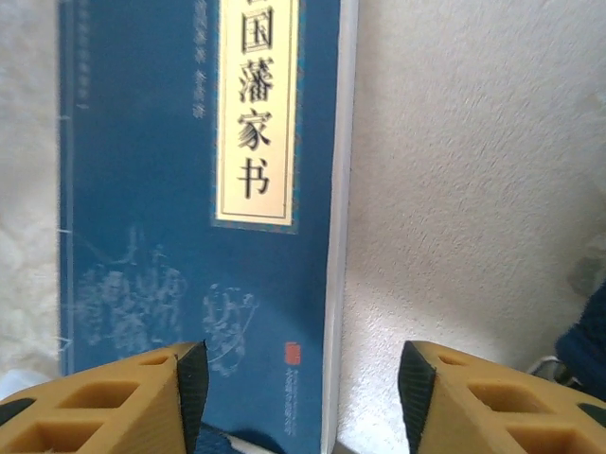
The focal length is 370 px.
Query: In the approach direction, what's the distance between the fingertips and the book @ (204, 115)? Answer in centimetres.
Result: 6.4 cm
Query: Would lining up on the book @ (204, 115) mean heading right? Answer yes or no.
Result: no
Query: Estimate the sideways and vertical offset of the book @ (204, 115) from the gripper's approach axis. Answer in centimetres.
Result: left 3.5 cm, up 4.8 cm
